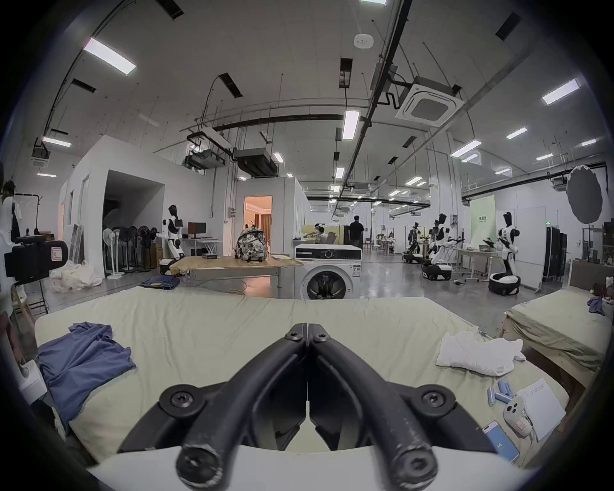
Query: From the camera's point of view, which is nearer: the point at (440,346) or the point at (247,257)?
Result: the point at (440,346)
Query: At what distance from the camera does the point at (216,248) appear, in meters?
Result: 5.89 m
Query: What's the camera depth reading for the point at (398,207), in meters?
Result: 7.43 m
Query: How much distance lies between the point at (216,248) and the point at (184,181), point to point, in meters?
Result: 2.56 m
